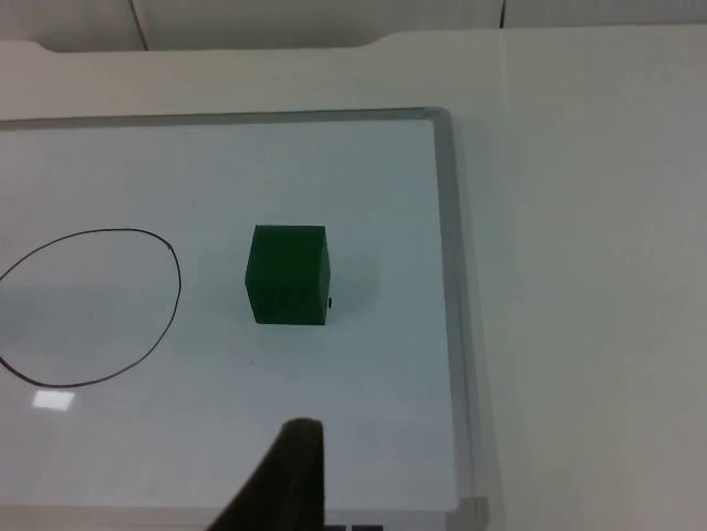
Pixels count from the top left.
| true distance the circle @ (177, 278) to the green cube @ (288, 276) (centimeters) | 11.5 |
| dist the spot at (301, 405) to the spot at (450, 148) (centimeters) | 27.0 |
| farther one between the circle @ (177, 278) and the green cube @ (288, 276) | circle |
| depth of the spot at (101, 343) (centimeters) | 46.8 |
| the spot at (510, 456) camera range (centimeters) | 39.7 |
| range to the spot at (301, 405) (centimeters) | 42.5 |
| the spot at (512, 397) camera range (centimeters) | 42.2 |
